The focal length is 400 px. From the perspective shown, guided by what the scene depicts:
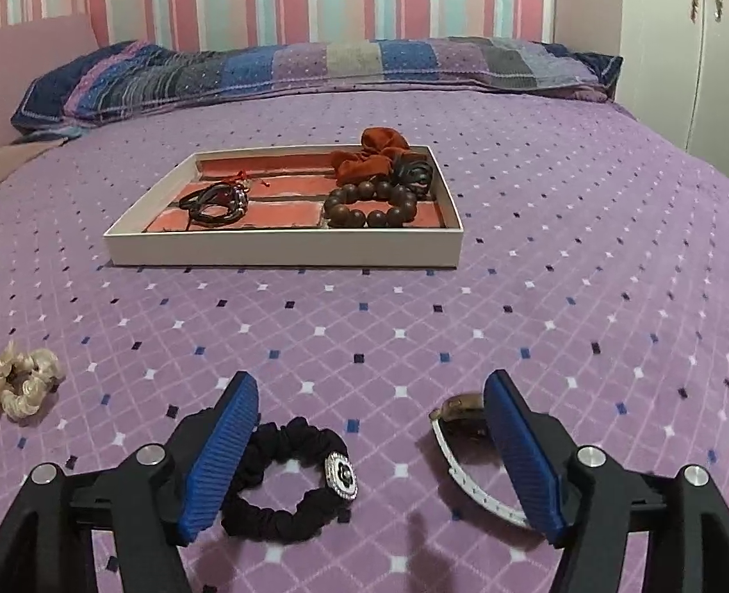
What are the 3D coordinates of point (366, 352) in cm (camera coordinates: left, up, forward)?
(-0.1, -3.5, 25.1)

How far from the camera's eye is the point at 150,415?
205 millimetres

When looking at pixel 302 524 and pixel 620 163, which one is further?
pixel 620 163

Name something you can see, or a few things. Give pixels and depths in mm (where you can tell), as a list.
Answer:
- orange scrunchie (367, 154): 476 mm
- wooden bead bracelet (369, 204)

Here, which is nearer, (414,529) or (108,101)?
(414,529)

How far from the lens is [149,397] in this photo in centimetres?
21.6

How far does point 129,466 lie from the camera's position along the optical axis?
0.067 m

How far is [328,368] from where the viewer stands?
0.785 feet

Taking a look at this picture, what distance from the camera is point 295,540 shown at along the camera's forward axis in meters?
0.151

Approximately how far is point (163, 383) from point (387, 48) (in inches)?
45.91

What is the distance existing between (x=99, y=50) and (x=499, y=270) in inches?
76.61

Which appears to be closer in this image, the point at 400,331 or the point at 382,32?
the point at 400,331

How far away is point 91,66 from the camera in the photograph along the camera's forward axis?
1133 mm

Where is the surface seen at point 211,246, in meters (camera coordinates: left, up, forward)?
(0.133, 0.042, 0.323)

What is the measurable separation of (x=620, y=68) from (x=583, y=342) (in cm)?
128.3

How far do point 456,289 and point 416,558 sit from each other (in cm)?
20.5

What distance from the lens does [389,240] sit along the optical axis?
315 mm

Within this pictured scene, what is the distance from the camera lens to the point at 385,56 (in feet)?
3.370
